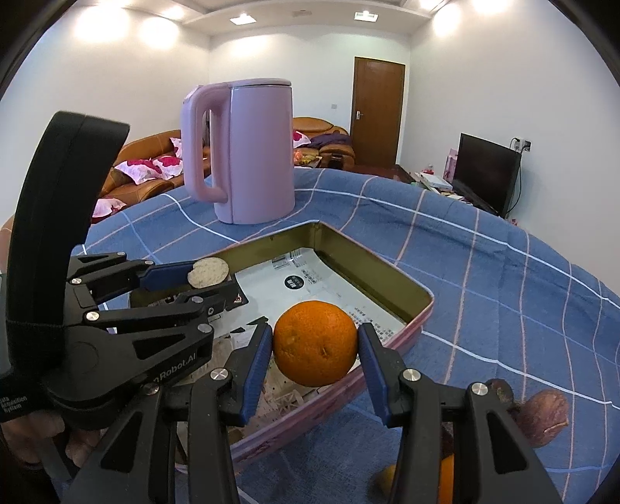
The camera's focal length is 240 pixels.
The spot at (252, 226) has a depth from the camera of 33.8 centimetres.
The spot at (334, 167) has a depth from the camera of 298.9 centimetres.
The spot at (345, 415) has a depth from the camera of 13.5 centimetres.
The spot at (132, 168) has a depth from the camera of 156.3 centimetres.
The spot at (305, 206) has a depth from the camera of 39.1 centimetres.
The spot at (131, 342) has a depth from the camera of 7.1 centimetres.
